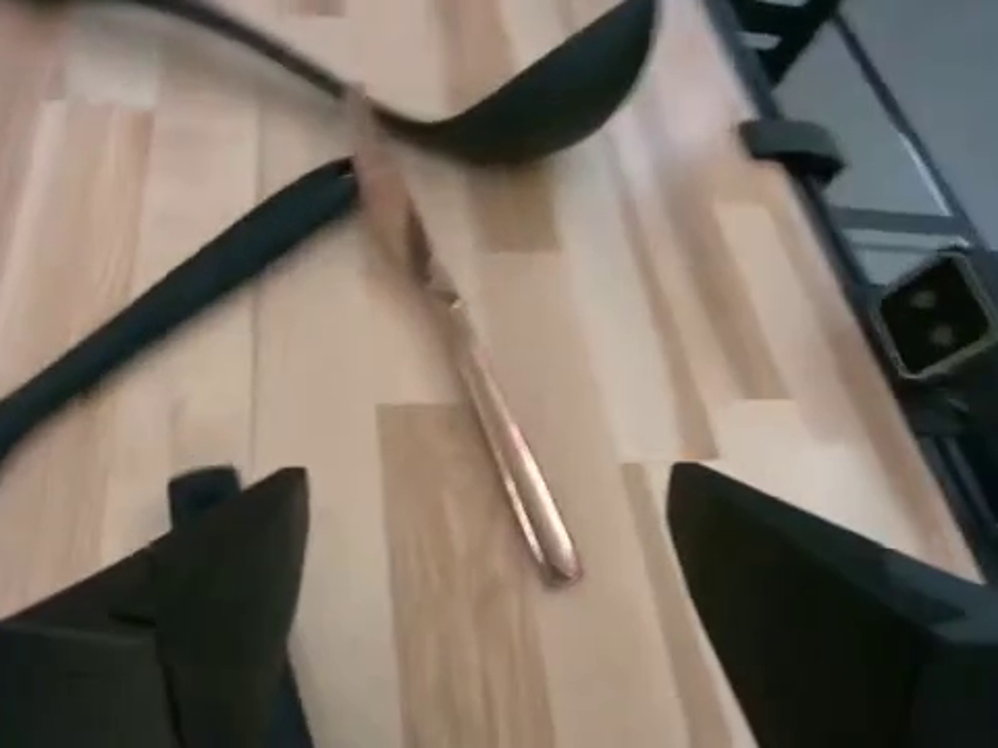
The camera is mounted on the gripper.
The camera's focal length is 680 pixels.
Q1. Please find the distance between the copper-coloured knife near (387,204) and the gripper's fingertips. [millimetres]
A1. Estimated at 213 millimetres.

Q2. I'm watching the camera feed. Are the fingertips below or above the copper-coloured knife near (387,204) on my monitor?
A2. In the photo, the fingertips are below the copper-coloured knife near (387,204).

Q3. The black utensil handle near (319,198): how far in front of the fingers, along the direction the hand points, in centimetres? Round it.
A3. Around 19 centimetres forward.

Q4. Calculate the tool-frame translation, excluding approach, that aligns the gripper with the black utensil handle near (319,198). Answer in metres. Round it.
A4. To center the black utensil handle near (319,198) on the tool axis, the gripper moves 0.06 metres to the left and 0.03 metres up.

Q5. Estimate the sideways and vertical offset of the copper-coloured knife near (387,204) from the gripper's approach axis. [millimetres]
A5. It's 33 millimetres to the left and 27 millimetres up in the gripper's frame.

